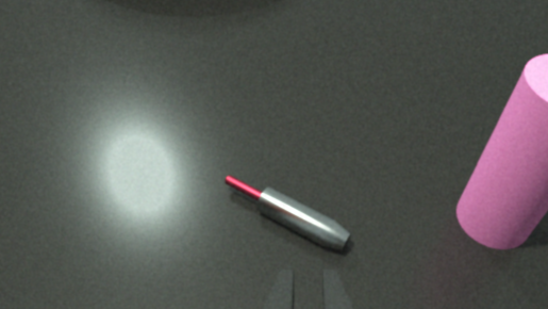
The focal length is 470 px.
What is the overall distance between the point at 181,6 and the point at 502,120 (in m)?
0.203

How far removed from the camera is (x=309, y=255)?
0.172 metres

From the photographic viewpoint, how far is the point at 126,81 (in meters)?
0.238

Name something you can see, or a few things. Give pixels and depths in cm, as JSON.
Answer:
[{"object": "cylinder", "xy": [537, 146], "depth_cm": 13.6}, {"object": "plug", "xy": [295, 214], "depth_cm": 17.2}]

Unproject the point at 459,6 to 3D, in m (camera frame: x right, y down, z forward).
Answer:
(0.115, -0.092, 0.290)

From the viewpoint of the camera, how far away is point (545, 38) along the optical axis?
267 mm

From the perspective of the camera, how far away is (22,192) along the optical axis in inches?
7.52

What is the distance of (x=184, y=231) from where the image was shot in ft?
0.585

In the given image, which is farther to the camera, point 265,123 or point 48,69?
point 48,69

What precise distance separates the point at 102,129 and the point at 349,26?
0.148 m

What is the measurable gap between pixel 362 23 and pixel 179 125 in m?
0.128

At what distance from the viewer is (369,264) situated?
16.9cm

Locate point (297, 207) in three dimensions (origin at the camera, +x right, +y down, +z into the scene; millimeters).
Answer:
(9, 19, 173)

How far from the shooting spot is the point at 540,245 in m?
0.174

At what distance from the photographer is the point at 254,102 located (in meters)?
0.228

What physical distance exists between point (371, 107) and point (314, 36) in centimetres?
6.4
